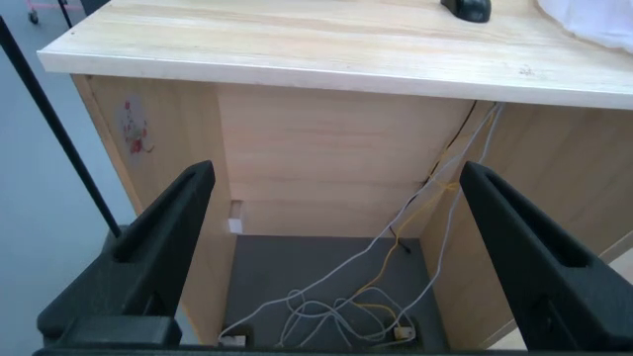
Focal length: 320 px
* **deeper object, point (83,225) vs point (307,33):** Point (83,225).
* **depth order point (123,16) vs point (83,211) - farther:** Point (83,211).
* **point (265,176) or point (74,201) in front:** Point (265,176).
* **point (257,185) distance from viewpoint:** 1.041 m.
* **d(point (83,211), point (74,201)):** 0.066 m.
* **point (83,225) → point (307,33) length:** 1.264 m.
